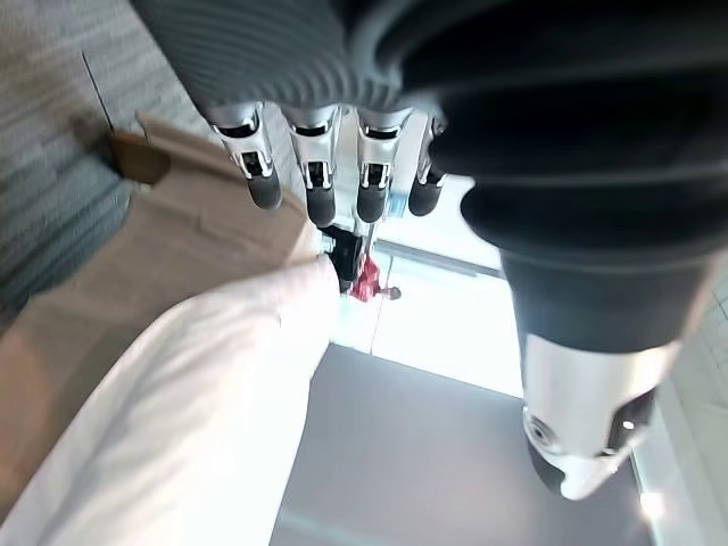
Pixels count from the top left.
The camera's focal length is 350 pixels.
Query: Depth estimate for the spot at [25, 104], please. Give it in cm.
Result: 62.2
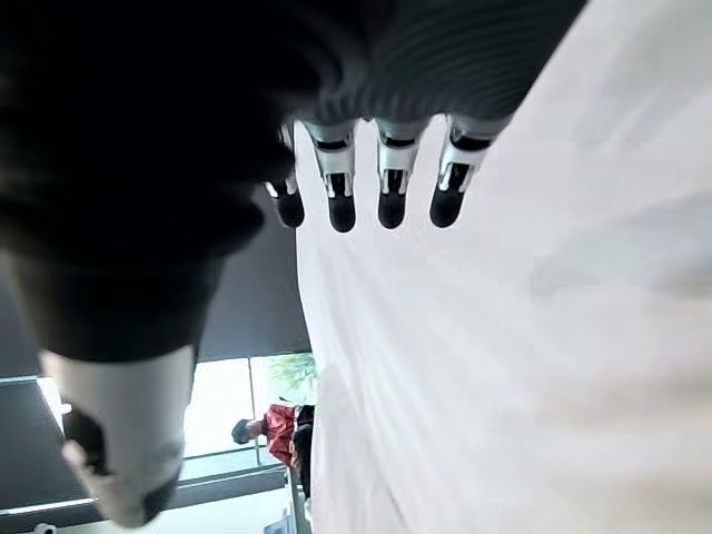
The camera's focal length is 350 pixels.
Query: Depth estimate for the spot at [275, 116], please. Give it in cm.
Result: 5.7
